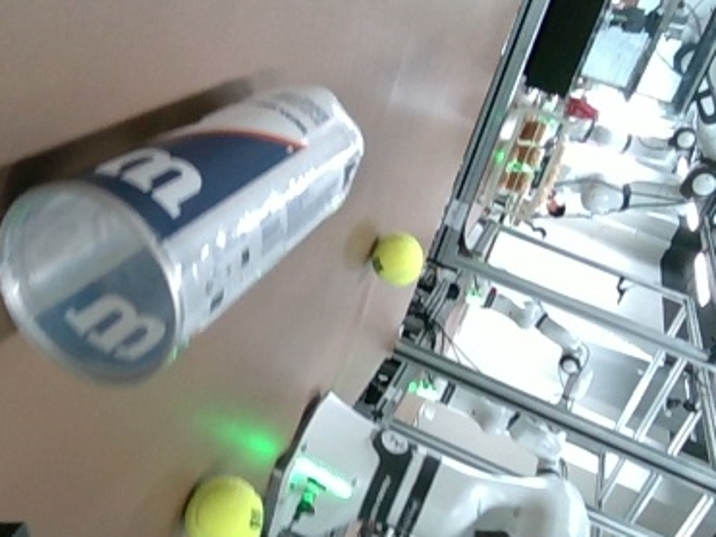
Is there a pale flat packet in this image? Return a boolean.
False
From the viewpoint of this shot, is the can seen at column 188, row 242 under 100 mm away? Return a boolean.
False
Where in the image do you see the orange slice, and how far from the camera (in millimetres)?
Not visible
